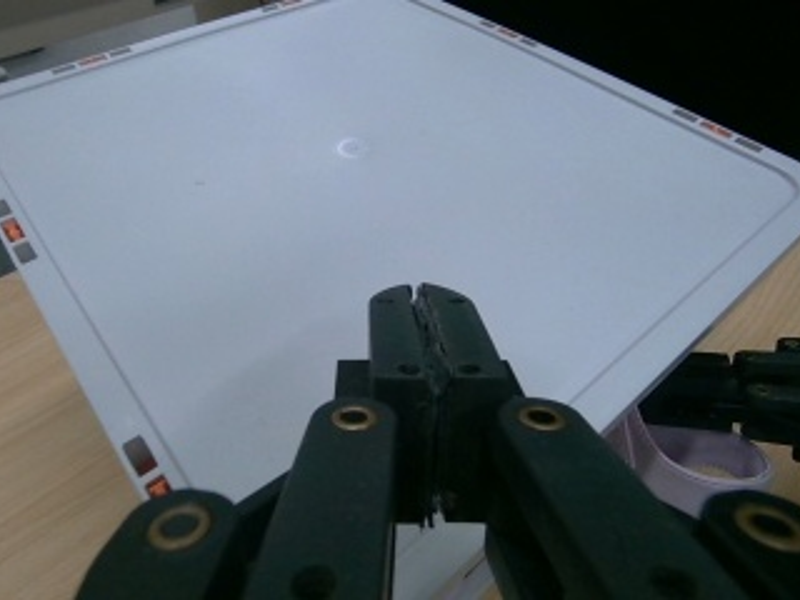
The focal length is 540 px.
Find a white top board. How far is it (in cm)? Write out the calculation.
Pixel: (313, 153)
Edges: (32, 294), (774, 152)
Size in pixels = sqrt((774 - 32)**2 + (294 - 152)**2) = 755 px
Real size ~ 26.1 cm
Distance from the camera = focal length * real size / size in pixels = 540 * 26.1 / 755 = 18.7 cm
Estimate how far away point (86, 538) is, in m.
0.27
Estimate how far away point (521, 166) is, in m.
0.20
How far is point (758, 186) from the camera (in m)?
0.19
